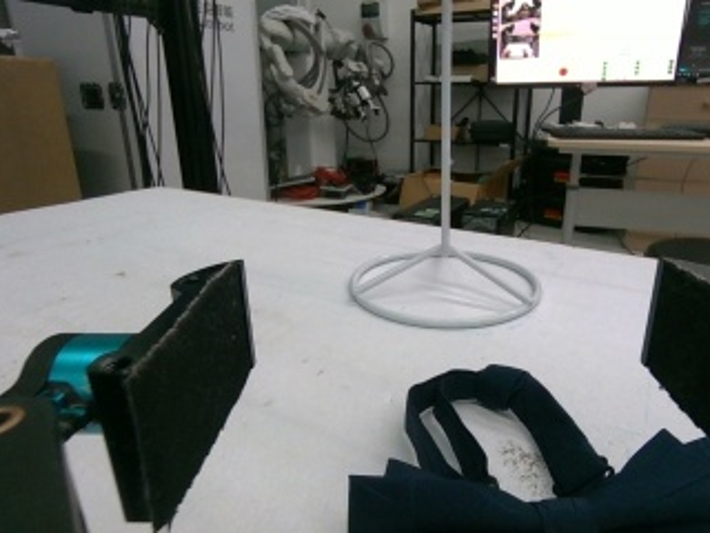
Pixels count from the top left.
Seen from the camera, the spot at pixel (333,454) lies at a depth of 19.2 cm.
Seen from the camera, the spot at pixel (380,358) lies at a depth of 25.9 cm.
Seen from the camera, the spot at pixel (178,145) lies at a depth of 152.7 cm.
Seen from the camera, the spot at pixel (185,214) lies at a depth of 57.9 cm.
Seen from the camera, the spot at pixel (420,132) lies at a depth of 315.9 cm.
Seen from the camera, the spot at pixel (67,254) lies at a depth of 44.4 cm.
